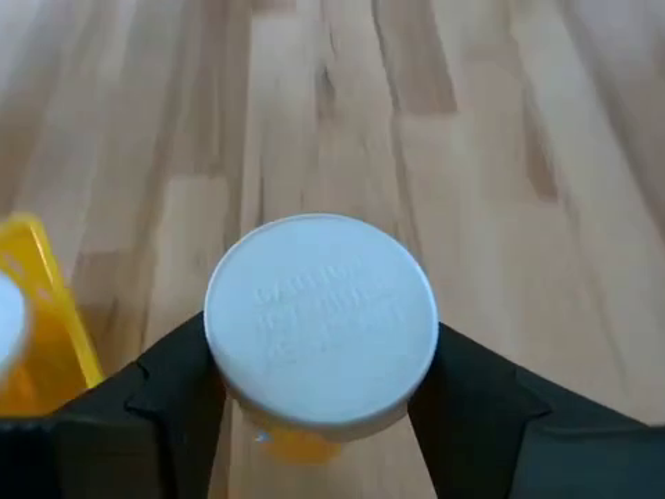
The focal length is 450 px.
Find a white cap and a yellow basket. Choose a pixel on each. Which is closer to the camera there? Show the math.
White cap: pixel (322, 311), depth: about 8.4 cm
Yellow basket: pixel (57, 372), depth: about 20.2 cm
Depths: 8.4 < 20.2
Answer: white cap
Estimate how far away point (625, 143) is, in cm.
25.6
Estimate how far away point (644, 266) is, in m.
0.22
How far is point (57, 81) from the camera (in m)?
0.30
